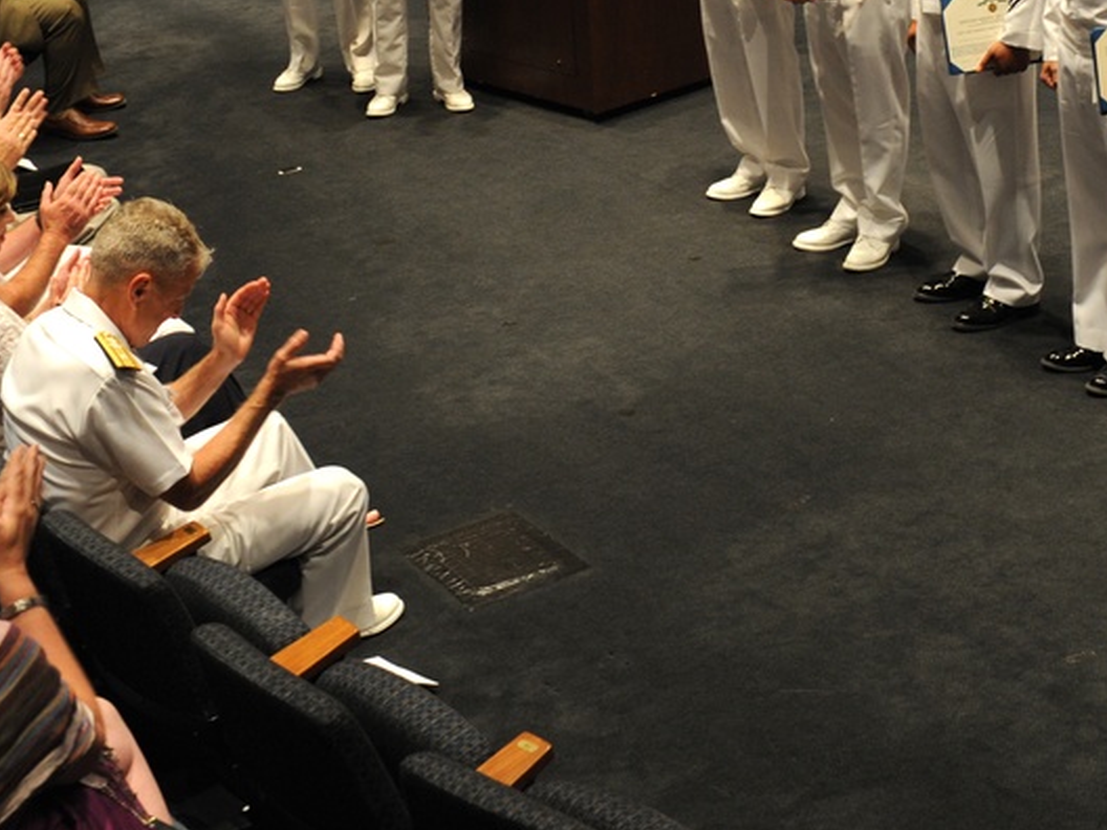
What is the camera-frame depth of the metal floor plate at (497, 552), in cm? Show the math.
Opposite edges: (409, 553), (586, 566)
Physical size across the line of sight ≈ 38.7 cm
Apparent size = √((586 − 409)² + (566 − 553)²) = 177 px
Focal length ≈ 1990 px
Distance from the camera = focal length × physical size / apparent size = 1990 × 38.7 / 177 = 435.1 cm
